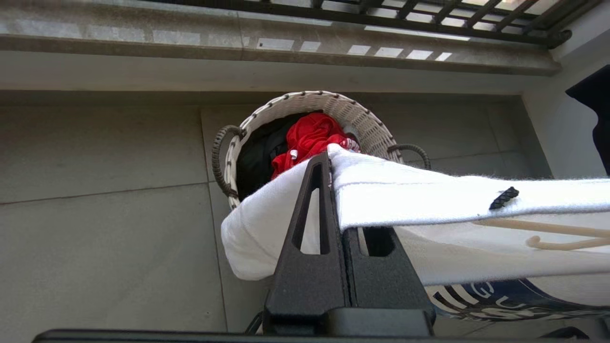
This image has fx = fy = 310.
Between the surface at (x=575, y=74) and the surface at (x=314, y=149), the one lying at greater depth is the surface at (x=575, y=74).
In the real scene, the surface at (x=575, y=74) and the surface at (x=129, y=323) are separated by 1709 mm, point to point.
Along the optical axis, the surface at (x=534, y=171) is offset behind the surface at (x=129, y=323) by 672 mm.
